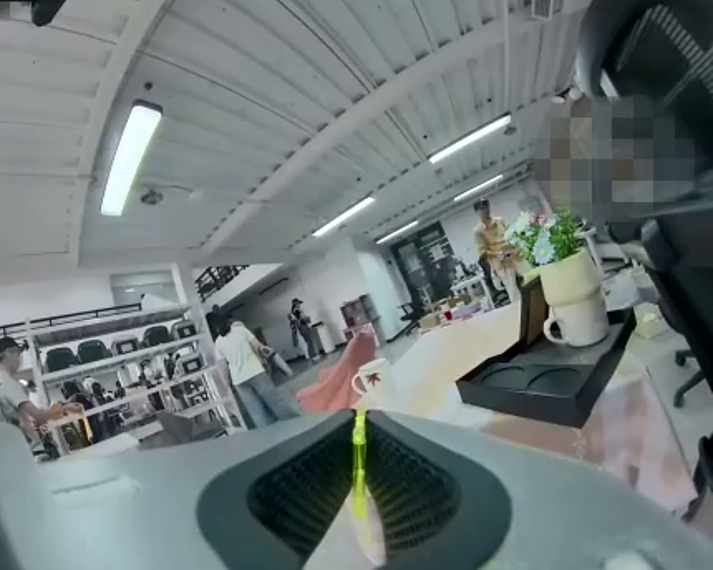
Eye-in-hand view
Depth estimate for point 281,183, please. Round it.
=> 2.8 m
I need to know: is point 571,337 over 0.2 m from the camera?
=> yes
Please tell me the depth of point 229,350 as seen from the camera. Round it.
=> 2.5 m
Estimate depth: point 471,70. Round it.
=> 2.1 m
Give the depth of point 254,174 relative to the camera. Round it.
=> 2.7 m
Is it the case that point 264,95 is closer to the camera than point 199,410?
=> yes
